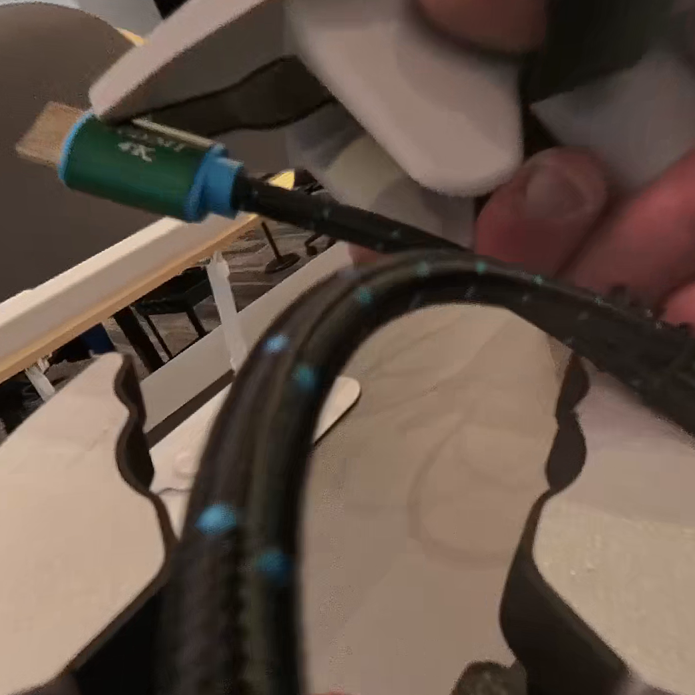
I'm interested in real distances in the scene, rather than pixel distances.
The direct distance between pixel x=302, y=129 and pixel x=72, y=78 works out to 377 mm.
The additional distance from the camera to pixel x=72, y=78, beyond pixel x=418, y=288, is 346 mm.
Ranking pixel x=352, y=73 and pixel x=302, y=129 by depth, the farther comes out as pixel x=302, y=129.
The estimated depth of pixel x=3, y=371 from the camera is 286 mm.
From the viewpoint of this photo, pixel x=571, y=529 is 74 mm away.
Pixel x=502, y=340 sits 421 mm from the camera.
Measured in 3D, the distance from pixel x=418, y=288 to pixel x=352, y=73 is 50 mm.
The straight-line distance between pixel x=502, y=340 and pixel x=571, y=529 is 360 mm.
